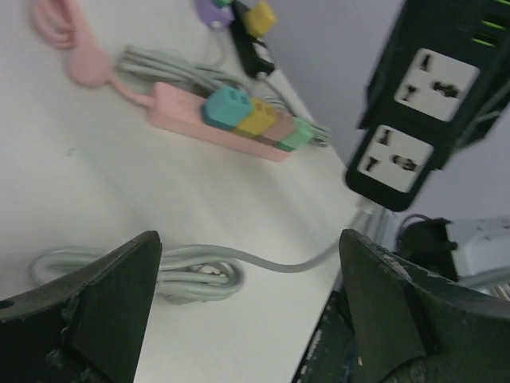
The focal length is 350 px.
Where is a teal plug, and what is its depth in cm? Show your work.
Pixel: (226, 109)
Opposite edges: (207, 125), (244, 92)
Span in pixels = √((244 − 207)² + (125 − 92)²) = 50 px
True span ≈ 5.5 cm
Distance from the camera = focal length × true span / span in pixels = 350 × 5.5 / 50 = 38.5 cm
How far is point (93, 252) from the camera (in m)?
0.250
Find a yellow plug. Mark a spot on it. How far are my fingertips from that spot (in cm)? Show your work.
Where the fingertips would meet: at (249, 235), depth ≈ 14.9 cm
Yellow plug: at (261, 119), depth ≈ 41.6 cm
Ahead = object depth − fingertip depth = 41.6 − 14.9 = 26.7 cm
Right of the fingertips ≈ 1.1 cm
Down from the fingertips ≈ -10.7 cm
Straight-line distance = √(ahead² + right² + down²) = √(26.7² + 1.1² + (-10.7)²) = 28.8 cm
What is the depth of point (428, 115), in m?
0.212
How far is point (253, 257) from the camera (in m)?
0.398
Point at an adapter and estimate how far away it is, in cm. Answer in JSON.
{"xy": [252, 49], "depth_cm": 57.3}
